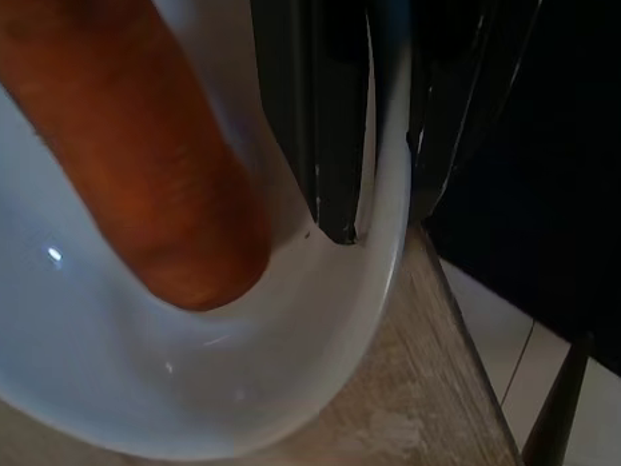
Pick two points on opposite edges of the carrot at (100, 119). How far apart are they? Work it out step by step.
Real size ≈ 3.8 cm
Endpoints: (52, 154), (187, 58)
Apparent size = √((187 - 52)² + (154 - 58)²) = 166 px
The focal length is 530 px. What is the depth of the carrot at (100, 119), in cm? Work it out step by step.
Depth = focal length × real size / apparent size = 530 × 3.8 / 166 = 12.1 cm
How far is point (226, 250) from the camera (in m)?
0.133
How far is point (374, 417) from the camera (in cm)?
19.9
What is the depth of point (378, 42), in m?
0.065
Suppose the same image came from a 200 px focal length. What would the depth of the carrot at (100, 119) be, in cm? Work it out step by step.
Depth = focal length × real size / apparent size = 200 × 3.8 / 166 = 4.6 cm
